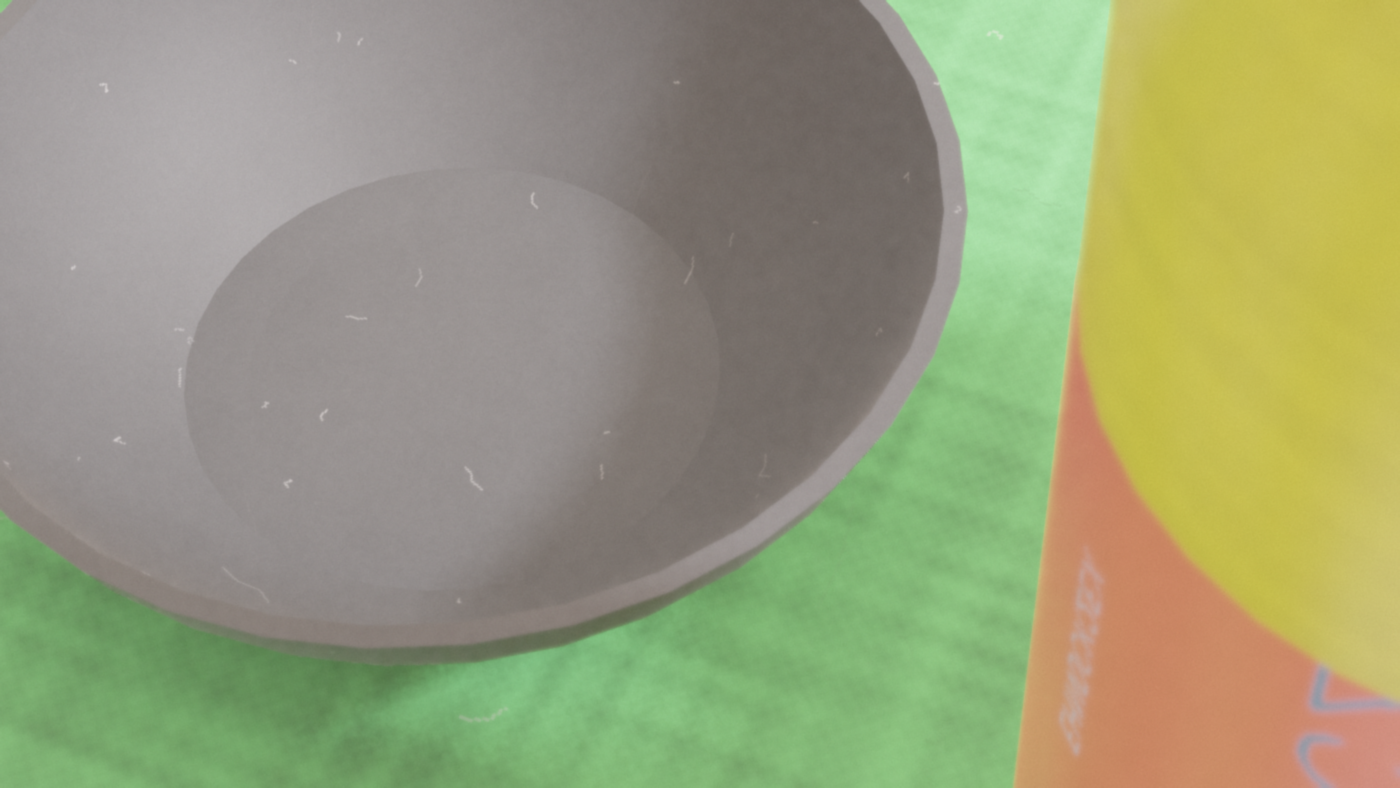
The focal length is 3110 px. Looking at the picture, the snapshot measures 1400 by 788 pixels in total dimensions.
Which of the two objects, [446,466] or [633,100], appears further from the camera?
[633,100]

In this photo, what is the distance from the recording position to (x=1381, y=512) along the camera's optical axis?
0.197 metres

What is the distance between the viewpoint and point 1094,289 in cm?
22.2

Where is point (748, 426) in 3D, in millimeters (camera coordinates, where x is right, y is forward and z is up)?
(6, 403, -4)

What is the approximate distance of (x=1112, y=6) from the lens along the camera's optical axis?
0.686 ft

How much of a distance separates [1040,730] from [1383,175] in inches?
3.78

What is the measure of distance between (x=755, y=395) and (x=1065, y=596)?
0.527ft

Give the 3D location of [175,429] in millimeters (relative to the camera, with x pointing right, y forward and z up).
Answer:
(-69, 408, -5)

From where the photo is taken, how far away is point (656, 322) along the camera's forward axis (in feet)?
1.376

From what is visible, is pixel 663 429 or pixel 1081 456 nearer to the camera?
pixel 1081 456

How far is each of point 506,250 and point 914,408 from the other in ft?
0.199

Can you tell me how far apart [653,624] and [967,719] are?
1.64 inches

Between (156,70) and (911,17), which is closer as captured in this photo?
(156,70)

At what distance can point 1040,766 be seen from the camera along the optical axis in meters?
0.270

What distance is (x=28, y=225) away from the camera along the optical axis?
407 millimetres

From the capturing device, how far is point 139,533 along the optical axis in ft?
1.264

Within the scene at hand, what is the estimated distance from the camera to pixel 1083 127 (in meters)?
0.445
